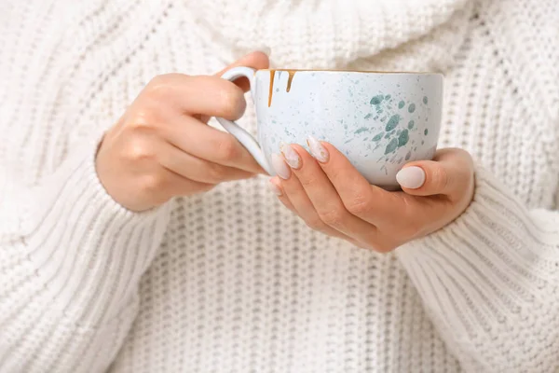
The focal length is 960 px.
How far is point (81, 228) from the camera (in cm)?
73.2
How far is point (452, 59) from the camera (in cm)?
78.4
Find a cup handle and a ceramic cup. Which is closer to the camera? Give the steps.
Cup handle: pixel (237, 128), depth ≈ 63.7 cm
Ceramic cup: pixel (346, 116), depth ≈ 56.6 cm
Comparison: 56.6 < 63.7
Answer: ceramic cup
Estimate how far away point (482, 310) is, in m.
0.74
